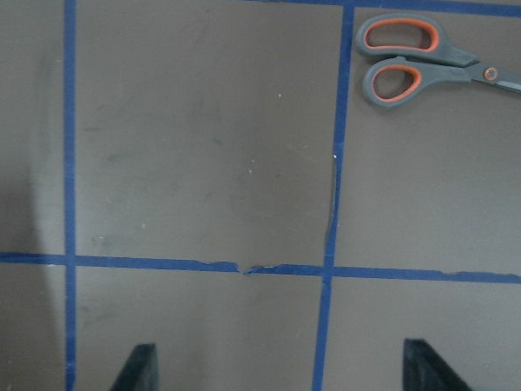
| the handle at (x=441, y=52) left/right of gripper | right |
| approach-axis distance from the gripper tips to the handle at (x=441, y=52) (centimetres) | 20.1 |
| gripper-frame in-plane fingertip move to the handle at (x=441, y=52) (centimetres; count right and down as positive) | [15.1, -16.9] |
